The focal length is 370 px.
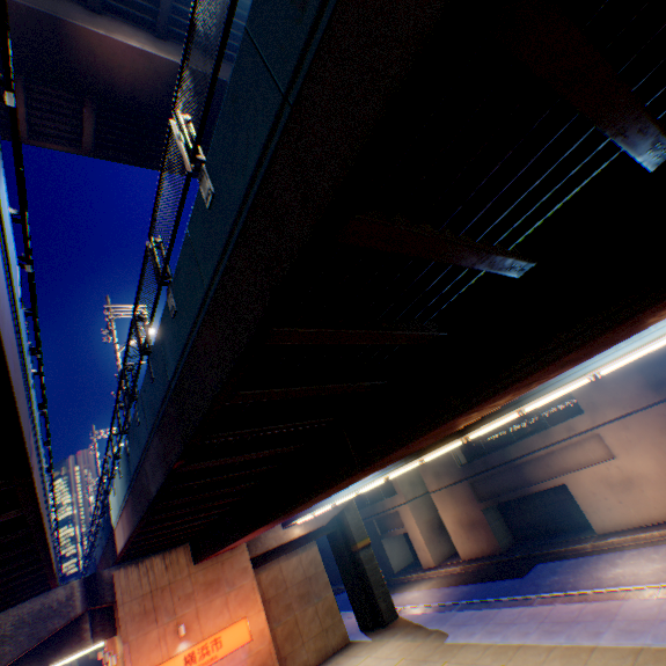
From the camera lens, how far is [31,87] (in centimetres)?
1405

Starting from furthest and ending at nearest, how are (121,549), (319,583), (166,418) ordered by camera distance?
(319,583) > (121,549) > (166,418)

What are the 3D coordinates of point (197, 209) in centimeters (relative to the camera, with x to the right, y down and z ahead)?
(-196, -178, 543)

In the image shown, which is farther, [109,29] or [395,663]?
[395,663]

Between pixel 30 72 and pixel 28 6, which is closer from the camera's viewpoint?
pixel 28 6

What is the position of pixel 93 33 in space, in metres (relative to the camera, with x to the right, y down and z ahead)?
(-7.65, -9.55, 12.14)

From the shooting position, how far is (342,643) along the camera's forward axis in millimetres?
22837

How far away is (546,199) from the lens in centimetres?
458

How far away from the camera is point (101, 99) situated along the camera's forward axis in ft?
44.9

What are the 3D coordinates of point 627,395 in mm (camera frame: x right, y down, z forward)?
(17364, 3733, 21695)

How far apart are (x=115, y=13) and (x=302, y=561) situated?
29.2 metres

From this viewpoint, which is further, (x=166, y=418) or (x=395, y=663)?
(x=395, y=663)

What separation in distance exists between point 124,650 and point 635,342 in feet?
74.1

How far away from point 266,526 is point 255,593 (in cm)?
920

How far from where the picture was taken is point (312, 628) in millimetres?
22506

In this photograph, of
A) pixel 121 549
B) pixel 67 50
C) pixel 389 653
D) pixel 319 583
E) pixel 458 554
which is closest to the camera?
pixel 67 50

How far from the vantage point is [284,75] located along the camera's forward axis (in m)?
3.42

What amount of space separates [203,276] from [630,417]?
25931mm

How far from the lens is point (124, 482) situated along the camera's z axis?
42.6 ft

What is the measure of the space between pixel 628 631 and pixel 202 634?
17.8 meters

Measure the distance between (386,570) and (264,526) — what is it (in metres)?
32.4

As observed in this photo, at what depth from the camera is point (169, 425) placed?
25.0ft

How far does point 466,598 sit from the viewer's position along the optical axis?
22.7m
